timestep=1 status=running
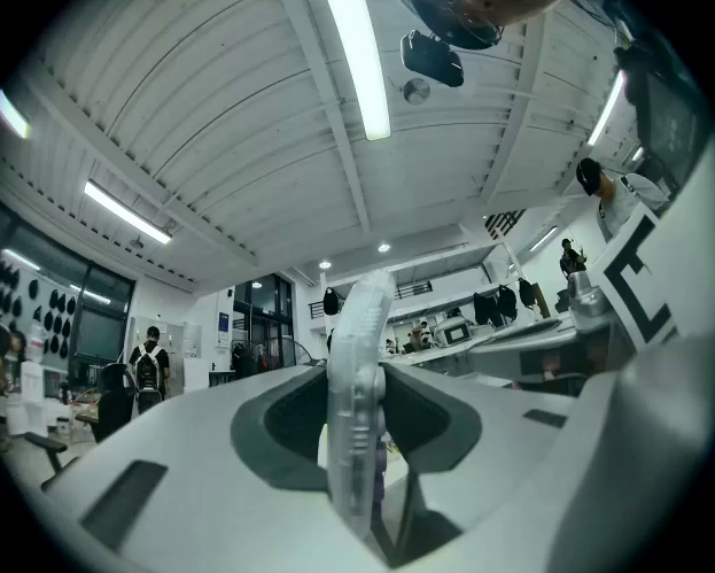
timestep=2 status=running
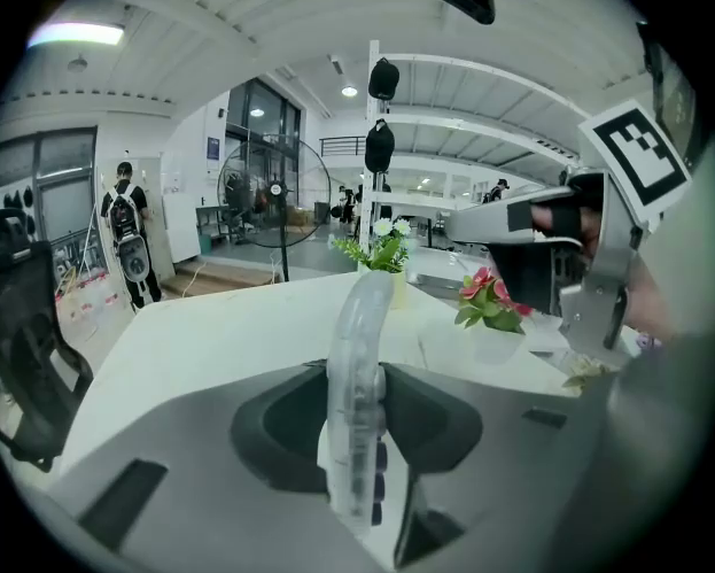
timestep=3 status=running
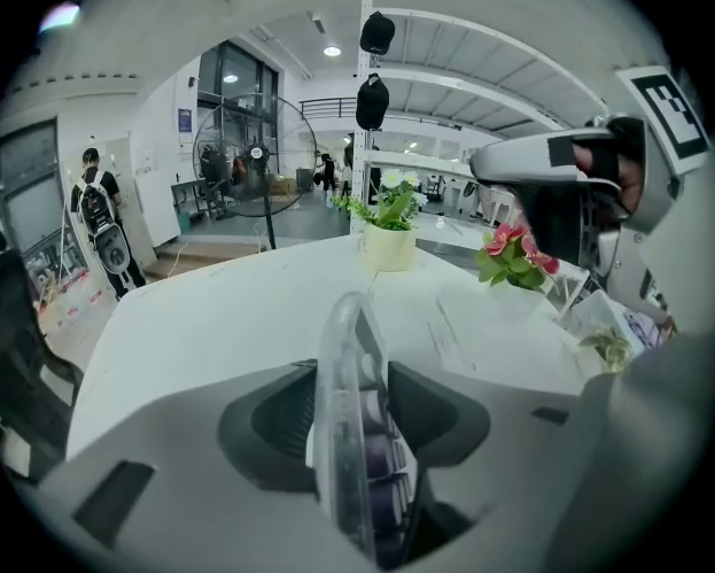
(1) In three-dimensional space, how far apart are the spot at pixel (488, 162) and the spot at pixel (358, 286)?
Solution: 0.23 meters.
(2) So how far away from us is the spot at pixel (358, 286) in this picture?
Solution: 0.29 meters.
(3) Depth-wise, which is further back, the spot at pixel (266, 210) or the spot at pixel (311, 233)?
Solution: The spot at pixel (311, 233).
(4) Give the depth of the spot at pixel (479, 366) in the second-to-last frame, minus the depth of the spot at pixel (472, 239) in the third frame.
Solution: -0.71 meters.
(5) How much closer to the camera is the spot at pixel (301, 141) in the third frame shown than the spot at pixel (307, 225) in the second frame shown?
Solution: 0.32 meters.
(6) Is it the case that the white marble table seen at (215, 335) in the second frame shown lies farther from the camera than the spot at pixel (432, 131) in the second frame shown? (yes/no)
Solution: No.
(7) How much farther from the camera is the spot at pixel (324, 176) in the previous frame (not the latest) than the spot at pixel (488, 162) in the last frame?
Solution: 0.99 meters.
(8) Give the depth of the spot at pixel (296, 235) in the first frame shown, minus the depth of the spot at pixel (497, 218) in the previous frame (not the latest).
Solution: 2.29 meters.
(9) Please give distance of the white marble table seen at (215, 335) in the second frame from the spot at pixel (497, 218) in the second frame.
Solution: 0.41 meters.
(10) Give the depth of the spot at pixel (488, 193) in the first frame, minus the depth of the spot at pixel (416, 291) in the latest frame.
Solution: 1.72 meters.
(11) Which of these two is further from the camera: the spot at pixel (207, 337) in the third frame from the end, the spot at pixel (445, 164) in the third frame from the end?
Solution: The spot at pixel (207, 337) in the third frame from the end.
